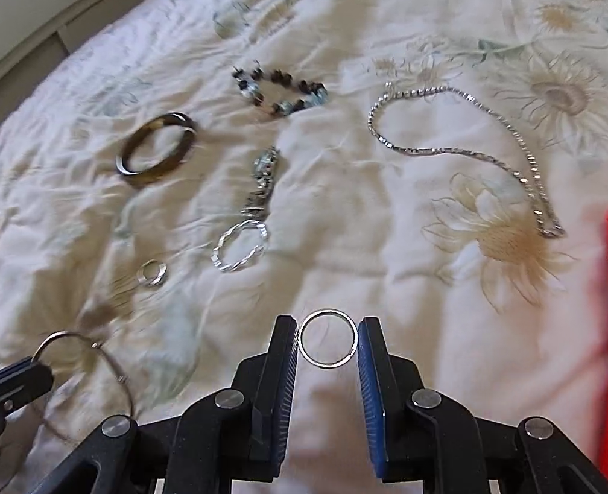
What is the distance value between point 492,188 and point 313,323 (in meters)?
0.125

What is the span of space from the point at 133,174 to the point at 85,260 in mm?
79

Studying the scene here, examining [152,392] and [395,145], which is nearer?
[152,392]

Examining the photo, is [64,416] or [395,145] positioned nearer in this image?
[64,416]

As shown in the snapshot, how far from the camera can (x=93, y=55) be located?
0.647m

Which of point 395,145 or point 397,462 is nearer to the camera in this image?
point 397,462

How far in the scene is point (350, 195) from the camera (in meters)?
0.227

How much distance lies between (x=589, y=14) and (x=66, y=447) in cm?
67.7

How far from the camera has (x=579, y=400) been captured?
4.76 inches

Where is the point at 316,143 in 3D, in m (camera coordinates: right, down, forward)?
(0.009, -0.074, 0.260)

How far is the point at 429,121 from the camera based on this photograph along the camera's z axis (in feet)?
0.802

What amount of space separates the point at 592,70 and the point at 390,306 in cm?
29.2

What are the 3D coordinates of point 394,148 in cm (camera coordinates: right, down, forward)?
(6.1, -6.6, 24.0)

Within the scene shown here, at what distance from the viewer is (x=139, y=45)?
56.9 cm

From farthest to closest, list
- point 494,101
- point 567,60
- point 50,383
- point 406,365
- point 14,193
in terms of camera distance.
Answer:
1. point 14,193
2. point 567,60
3. point 494,101
4. point 50,383
5. point 406,365

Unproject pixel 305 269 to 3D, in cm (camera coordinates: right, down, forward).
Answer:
(0.1, 1.3, 20.6)

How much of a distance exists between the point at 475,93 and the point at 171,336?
0.850 ft

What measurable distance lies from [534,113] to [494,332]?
16.9 cm

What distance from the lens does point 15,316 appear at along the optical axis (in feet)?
0.687

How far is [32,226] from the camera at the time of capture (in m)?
0.276

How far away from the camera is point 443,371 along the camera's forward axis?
0.507 feet

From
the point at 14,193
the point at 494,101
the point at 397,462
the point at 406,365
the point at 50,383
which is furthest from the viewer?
the point at 14,193

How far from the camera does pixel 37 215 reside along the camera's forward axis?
281mm
